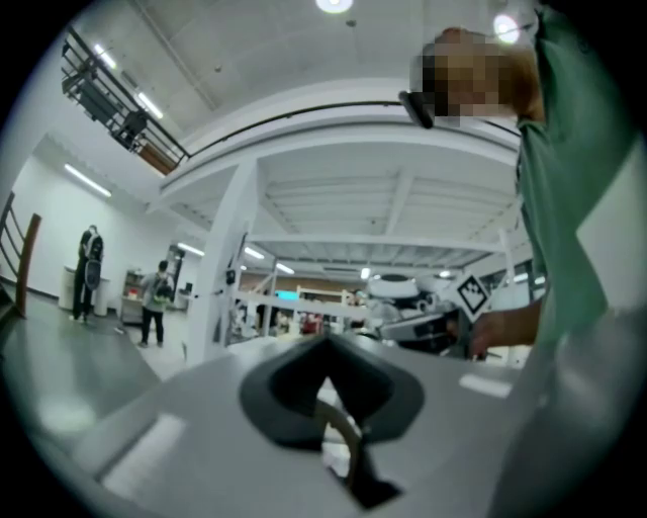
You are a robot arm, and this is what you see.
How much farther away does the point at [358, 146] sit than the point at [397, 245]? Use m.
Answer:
0.197 meters
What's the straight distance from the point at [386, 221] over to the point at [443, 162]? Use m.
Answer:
1.474 meters
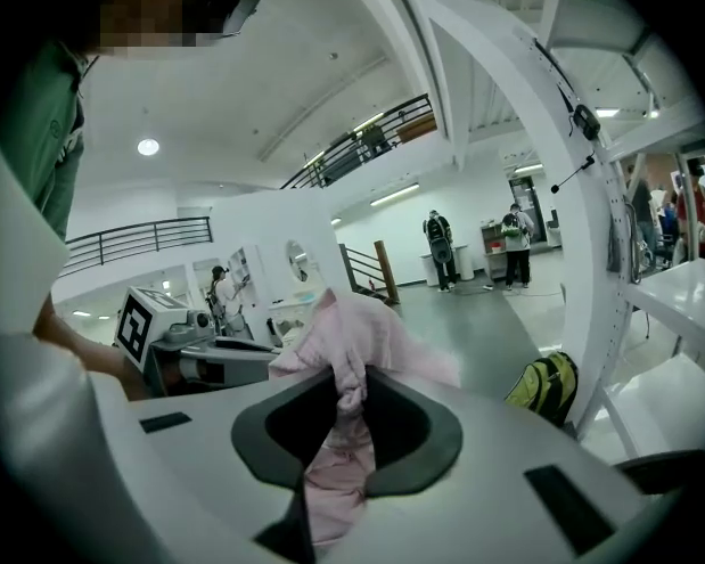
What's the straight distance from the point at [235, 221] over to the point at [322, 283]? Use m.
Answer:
2.505 meters
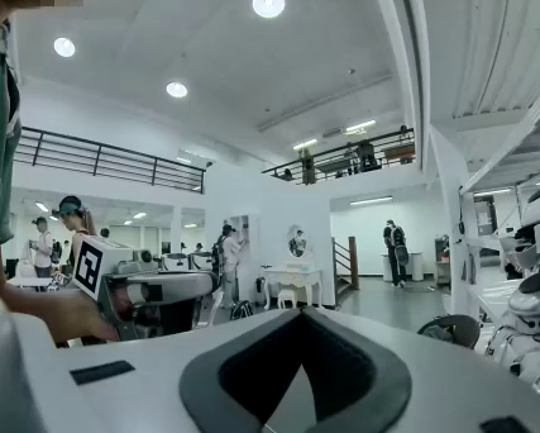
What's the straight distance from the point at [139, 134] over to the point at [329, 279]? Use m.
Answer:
6.263 meters
